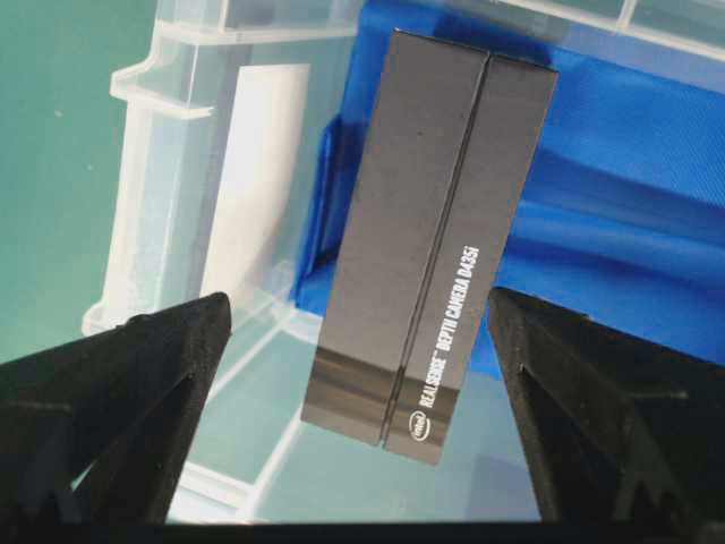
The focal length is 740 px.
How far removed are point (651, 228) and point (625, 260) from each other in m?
0.017

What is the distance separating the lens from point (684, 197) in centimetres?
29.8

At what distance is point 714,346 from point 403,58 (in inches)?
7.55

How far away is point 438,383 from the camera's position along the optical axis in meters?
0.254

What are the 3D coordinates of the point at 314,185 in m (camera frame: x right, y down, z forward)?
(-0.019, -0.042, 0.320)

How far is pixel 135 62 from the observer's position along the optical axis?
1.225 ft

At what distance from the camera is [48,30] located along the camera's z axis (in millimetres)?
381

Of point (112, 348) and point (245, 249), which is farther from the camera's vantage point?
point (245, 249)

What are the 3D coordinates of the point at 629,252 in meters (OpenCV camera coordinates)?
(0.115, -0.013, 0.312)

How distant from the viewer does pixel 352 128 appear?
0.316 meters

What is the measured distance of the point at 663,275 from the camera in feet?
1.023

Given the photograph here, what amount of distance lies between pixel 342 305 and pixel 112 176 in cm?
20.1

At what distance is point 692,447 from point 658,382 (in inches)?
0.62

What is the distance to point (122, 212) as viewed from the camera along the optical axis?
21.6 centimetres

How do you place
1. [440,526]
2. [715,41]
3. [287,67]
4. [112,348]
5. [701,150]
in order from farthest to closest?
[701,150] → [287,67] → [715,41] → [112,348] → [440,526]

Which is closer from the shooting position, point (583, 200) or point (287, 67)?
point (287, 67)

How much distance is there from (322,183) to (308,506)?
134 millimetres

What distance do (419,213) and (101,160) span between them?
228 mm

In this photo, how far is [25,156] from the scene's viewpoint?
40.8 cm

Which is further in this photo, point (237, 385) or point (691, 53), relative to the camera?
point (237, 385)

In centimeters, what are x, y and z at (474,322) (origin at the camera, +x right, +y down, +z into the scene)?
(3.9, 1.3, 24.5)

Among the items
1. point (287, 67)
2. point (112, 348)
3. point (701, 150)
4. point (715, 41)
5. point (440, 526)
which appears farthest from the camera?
point (701, 150)

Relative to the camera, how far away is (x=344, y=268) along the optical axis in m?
0.253
